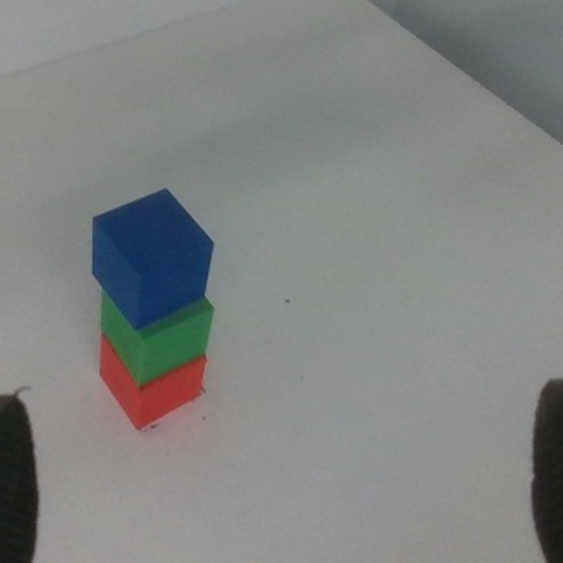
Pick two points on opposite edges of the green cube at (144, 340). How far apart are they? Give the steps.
Physical size ~ 6.0 cm
Opposite edges: (109, 338), (206, 344)
Apparent size = sqrt((206 - 109)**2 + (344 - 338)**2) = 97 px
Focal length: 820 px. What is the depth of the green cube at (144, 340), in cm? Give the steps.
Depth = focal length * physical size / apparent size = 820 * 6.0 / 97 = 50.7 cm
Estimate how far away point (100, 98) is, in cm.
74.7
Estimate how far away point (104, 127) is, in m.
0.722
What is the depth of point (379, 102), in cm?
78.9
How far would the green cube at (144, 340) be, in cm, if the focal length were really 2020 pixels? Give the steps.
Depth = focal length * physical size / apparent size = 2020 * 6.0 / 97 = 124.9 cm
